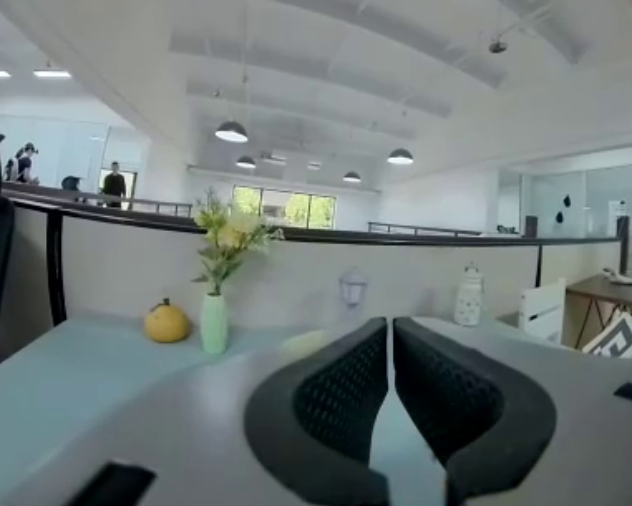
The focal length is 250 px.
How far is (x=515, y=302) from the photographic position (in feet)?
3.04

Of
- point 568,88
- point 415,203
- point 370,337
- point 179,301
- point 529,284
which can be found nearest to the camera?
point 370,337

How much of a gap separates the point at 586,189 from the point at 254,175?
7.13 meters

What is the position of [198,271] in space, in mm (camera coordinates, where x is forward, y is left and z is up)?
(609, 279, -49)

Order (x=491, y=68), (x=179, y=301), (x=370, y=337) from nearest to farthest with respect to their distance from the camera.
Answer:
1. (x=370, y=337)
2. (x=179, y=301)
3. (x=491, y=68)

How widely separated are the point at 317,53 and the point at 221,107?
2.47 metres

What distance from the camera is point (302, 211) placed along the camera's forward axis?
5832 mm

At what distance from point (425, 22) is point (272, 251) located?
3.57 meters

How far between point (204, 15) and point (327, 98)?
269.5cm

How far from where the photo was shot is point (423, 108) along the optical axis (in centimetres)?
406.6

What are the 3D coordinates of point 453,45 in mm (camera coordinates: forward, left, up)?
(2417, -1846, 2950)

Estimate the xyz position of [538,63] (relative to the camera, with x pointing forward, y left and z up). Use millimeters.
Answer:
(2031, -3166, 2702)

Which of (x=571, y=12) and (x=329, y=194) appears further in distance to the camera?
(x=329, y=194)

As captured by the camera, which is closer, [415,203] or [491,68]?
[491,68]

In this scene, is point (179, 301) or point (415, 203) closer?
point (179, 301)

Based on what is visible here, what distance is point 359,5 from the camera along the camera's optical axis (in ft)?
7.06

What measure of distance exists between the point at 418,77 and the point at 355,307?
4.42 metres

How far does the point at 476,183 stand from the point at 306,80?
12.510 feet

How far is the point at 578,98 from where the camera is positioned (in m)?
1.79

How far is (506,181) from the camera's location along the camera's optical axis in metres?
3.90

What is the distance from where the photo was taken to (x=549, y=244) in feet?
3.11

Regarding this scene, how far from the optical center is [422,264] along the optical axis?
77.2 cm

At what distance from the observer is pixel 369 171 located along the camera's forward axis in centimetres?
581.3
